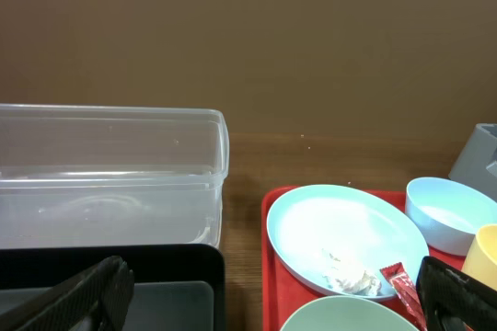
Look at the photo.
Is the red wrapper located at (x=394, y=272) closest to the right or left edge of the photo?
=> Right.
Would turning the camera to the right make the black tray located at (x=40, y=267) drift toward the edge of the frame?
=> Yes.
